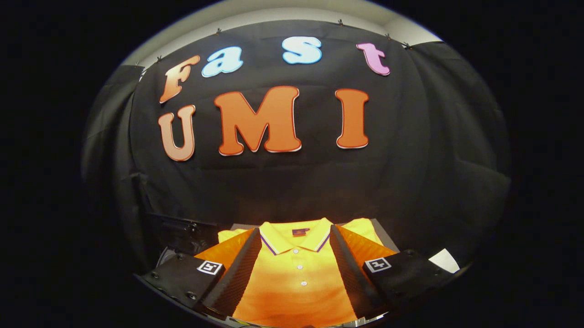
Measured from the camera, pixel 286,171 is 545 millimeters away.
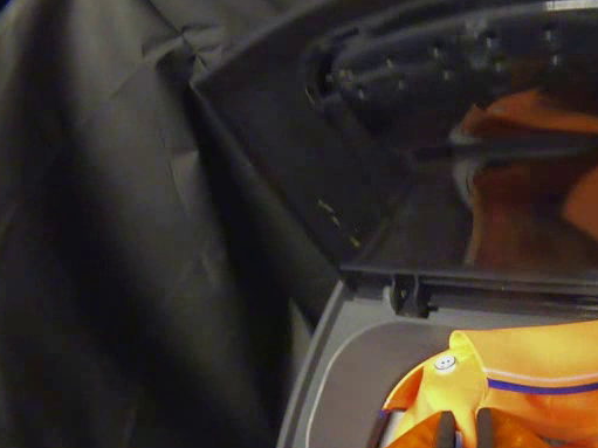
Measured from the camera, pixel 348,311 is 293 millimeters away.
